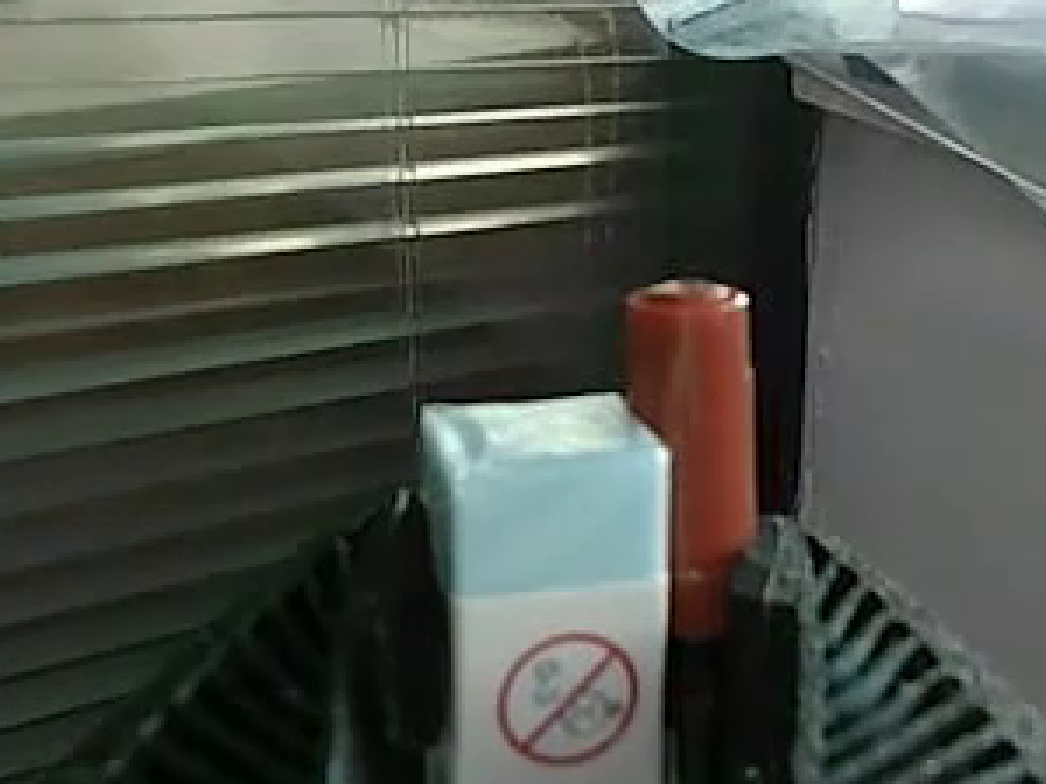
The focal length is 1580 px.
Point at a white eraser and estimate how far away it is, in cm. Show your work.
Location: (543, 495)
Endpoints: (432, 773), (659, 773)
Apparent size = 659 - 432 = 227 px
Physical size ≈ 1.7 cm
Depth = focal length · physical size / apparent size = 1580 · 1.7 / 227 = 11.8 cm
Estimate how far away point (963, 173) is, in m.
0.57
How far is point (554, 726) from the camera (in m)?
0.12
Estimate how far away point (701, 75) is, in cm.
65.5
